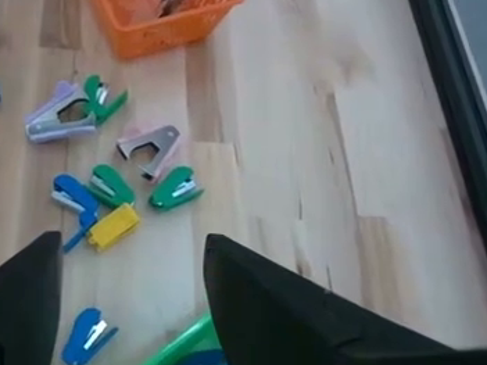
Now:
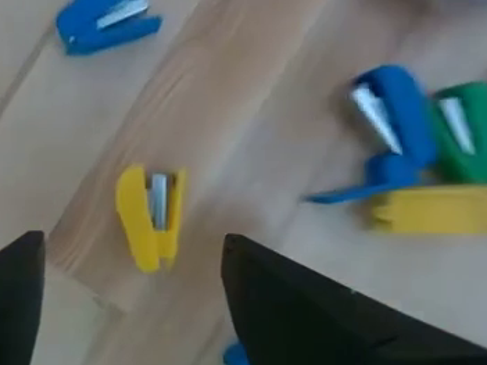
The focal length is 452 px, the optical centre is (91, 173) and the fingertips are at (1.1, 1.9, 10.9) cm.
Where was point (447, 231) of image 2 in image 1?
[119, 233]
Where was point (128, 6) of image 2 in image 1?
out of view
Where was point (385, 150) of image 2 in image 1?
[79, 212]
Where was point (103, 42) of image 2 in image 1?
out of view
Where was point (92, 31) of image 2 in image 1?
out of view
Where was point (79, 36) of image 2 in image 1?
out of view
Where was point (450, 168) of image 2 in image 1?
[111, 205]
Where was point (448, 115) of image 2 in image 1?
[97, 184]
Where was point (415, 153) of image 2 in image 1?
[89, 206]
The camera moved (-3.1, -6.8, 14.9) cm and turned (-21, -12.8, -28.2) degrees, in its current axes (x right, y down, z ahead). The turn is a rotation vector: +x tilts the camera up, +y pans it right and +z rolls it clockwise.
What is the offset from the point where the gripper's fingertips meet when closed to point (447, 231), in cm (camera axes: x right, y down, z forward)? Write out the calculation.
Match in image 1: (119, 233)
Lens distortion: small
Without the rotation = (119, 233) rotated by (21, 12.8, 28.2) degrees = (229, 103)
Parallax in x = 229 - 447 = -218 px
Pixels from centre = 229 - 91 = 138 px
Depth = (focal length * move right - pixels from centre * move ahead) / parallax = (452 * (-3.1) - 138 * 14.9) / (-218) = (-1401.2 - 2056.2) / (-218) = -3457.4 / (-218) = 15.9 cm
Right of the camera ≈ 12.7 cm
Down from the camera ≈ 2.0 cm
Offset = (right, down, depth) - fingertips = (12.7, 2.0, 15.9) - (1.1, 1.9, 10.9) = (11.6, 0.1, 5.0) cm
Is that point where the fingertips would close? no
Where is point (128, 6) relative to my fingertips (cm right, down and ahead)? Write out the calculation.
Match in image 1: out of view, so can't triangulate
Estimated depth ≈ 17.2 cm
Right of the camera = (x - centre x) * depth / focal length = (128 - 91) * 17.2 / 452 = 1.4 cm
Down from the camera = (y - centre y) * depth / focal length = (6 - 173) * 17.2 / 452 = -6.4 cm
Offset = (right, down, depth) - fingertips = (1.4, -6.4, 17.2) - (1.1, 1.9, 10.9) = (0.3, -8.3, 6.3) cm
Is that point where the fingertips would close? no
